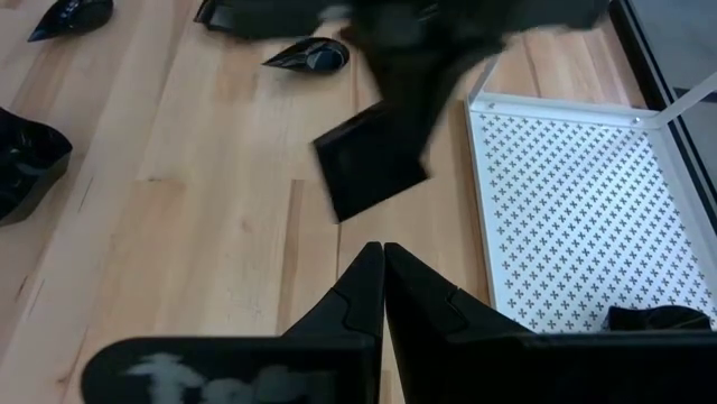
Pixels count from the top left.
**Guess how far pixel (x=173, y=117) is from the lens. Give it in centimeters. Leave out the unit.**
33.9

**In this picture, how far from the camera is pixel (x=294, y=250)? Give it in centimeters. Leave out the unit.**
29.8

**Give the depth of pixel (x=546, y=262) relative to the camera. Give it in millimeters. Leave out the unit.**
320

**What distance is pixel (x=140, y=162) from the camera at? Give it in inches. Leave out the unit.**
12.4

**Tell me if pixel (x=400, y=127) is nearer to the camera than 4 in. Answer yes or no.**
No.

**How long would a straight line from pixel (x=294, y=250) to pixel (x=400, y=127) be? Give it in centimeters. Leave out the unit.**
15.2

